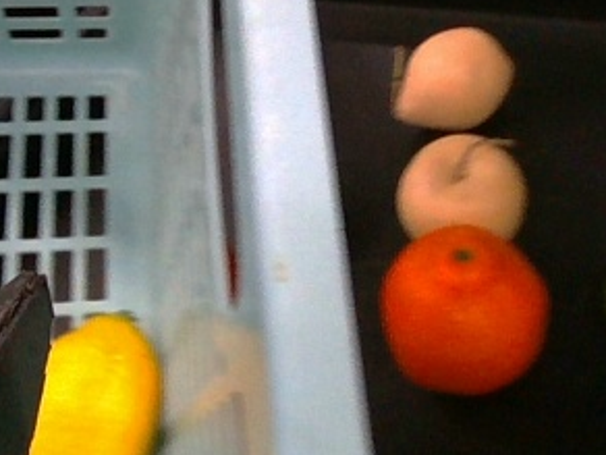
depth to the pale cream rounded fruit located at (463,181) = 0.570 m
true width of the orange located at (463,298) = 0.098 m
